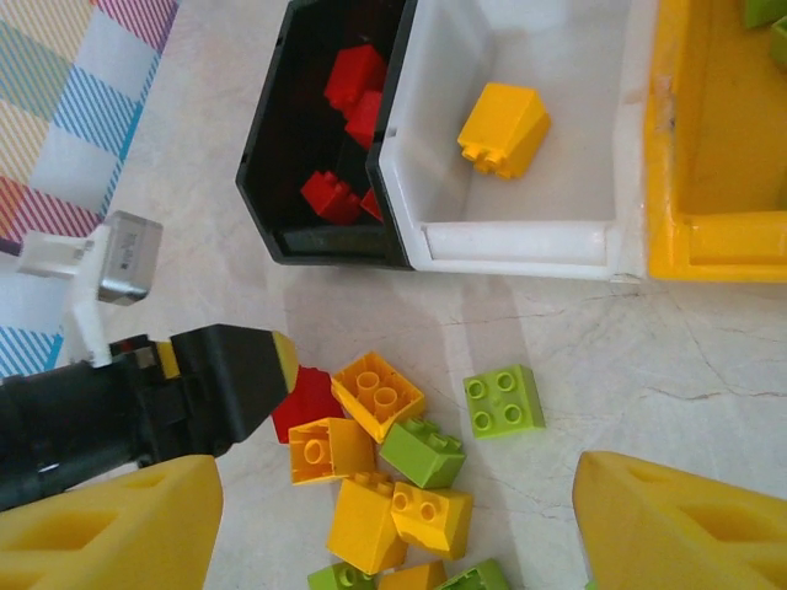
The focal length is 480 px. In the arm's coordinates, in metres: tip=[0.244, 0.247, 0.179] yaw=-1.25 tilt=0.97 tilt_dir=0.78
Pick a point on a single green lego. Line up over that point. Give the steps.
Single green lego: at (506, 400)
Where the gripper would land: (593, 481)
Offset right in the picture: about -0.031 m
Offset up in the picture: about 0.039 m
Picture right, in the arm's axes = (cos(yaw), sin(yaw)) = (cos(-1.25), sin(-1.25)) = (0.315, -0.949)
Picture up, in the arm's axes = (-sin(yaw), cos(yaw)) = (0.949, 0.315)
Move = offset right * picture right + offset up * picture up = -0.031 * (0.315, -0.949) + 0.039 * (0.949, 0.315) = (0.027, 0.042) m
New position = tip + move = (0.244, 0.247) + (0.027, 0.042) = (0.271, 0.289) m
Distance to move = sqrt(0.027^2 + 0.042^2) = 0.050 m
Lined up before the move (within 0.02 m)? 0.050 >= 0.02, so no
